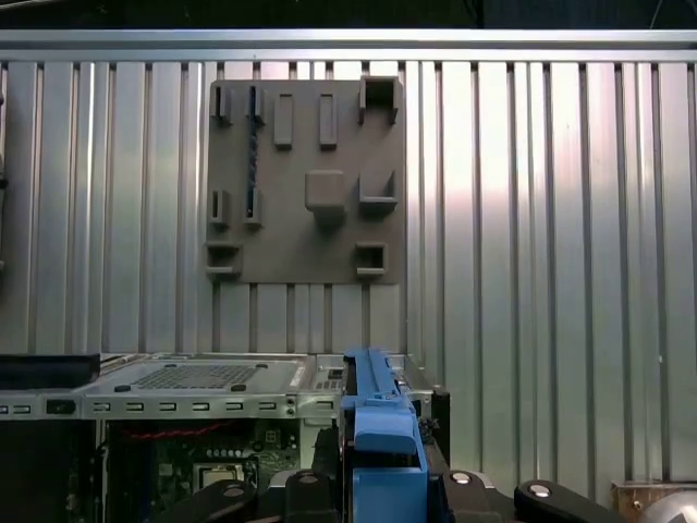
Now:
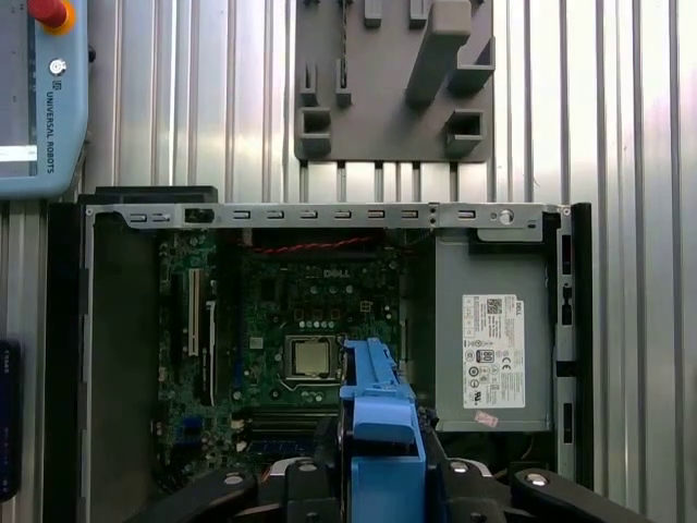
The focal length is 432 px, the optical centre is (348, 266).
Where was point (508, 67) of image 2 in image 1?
[420, 186]
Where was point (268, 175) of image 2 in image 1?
[182, 298]
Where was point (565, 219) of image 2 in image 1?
[426, 408]
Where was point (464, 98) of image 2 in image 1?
[374, 221]
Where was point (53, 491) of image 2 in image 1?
out of view
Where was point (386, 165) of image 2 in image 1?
[297, 286]
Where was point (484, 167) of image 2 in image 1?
[396, 288]
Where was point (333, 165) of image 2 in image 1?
[246, 286]
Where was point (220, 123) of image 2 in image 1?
[134, 248]
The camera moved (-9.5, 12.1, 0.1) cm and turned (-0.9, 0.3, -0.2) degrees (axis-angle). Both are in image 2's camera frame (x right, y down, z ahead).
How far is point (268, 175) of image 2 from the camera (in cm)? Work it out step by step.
Same point in image 1: (182, 298)
Lens distortion: small
Without the rotation = (182, 298) rotated by (0.9, -0.3, 0.2) degrees = (179, 291)
Parallax in y = 291 - 175 = 116 px
Pixels from centre = 291 - 266 = 25 px
Depth = (focal length * move down - pixels from centre * move ahead) / parallax = (432 * 12.1 - 25 * 0.1) / 116 = (5227.2 - 2.5) / 116 = 5224.7 / 116 = 45.0 cm
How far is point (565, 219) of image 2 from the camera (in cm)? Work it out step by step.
Same point in image 1: (426, 408)
Lens distortion: small
Without the rotation = (426, 408) rotated by (0.9, -0.3, 0.2) degrees = (423, 401)
Parallax in y = 401 - 219 = 182 px
Pixels from centre = 401 - 266 = 135 px
Depth = (focal length * move down - pixels from centre * move ahead) / parallax = (432 * 12.1 - 135 * 0.1) / 182 = (5227.2 - 13.5) / 182 = 5213.7 / 182 = 28.6 cm
